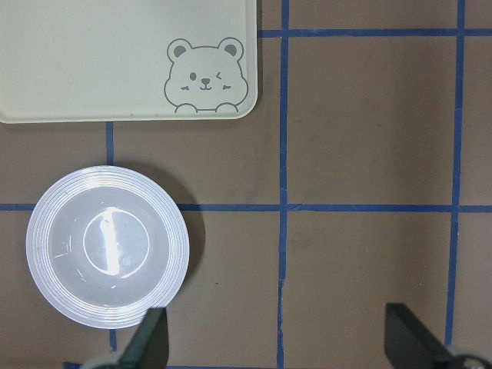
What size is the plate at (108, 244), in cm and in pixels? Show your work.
Actual span ≈ 22.0 cm
Opposite edges: (26, 247), (188, 247)
Span in the image = 188 − 26 = 162 px
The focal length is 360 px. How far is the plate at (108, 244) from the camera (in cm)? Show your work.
Depth = focal length × actual span ÷ span in the image = 360 × 22.0 ÷ 162 = 48.9 cm
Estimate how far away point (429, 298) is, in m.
0.503
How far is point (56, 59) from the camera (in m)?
0.495
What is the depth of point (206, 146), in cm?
49.8
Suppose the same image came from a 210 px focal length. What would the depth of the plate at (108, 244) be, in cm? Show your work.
Depth = focal length × actual span ÷ span in the image = 210 × 22.0 ÷ 162 = 28.5 cm
